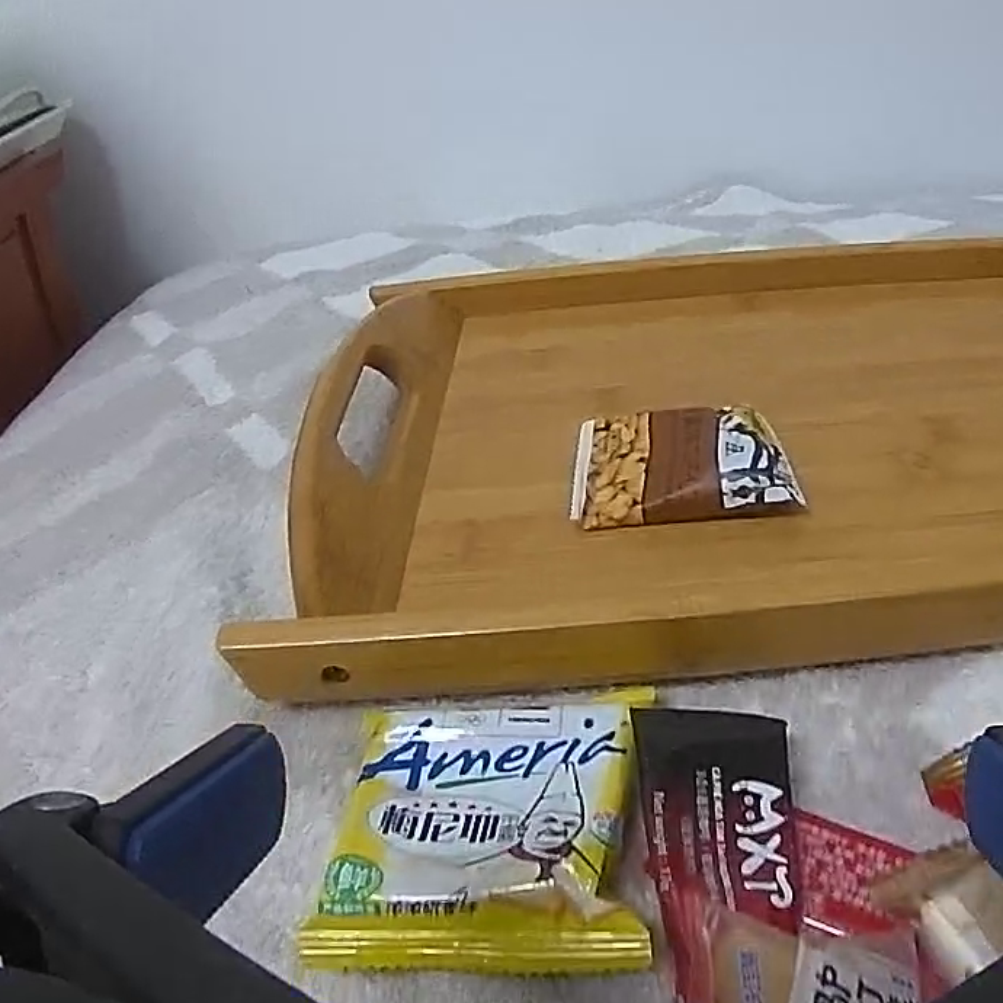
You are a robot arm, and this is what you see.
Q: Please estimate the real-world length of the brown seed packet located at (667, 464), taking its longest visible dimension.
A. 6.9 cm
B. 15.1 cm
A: A.
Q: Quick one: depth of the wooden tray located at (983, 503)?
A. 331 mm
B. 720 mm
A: A.
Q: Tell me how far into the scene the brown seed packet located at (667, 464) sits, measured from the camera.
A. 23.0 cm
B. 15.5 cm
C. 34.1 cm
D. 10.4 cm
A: C.
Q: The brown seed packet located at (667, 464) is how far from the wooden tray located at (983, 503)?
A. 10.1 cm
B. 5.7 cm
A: A.
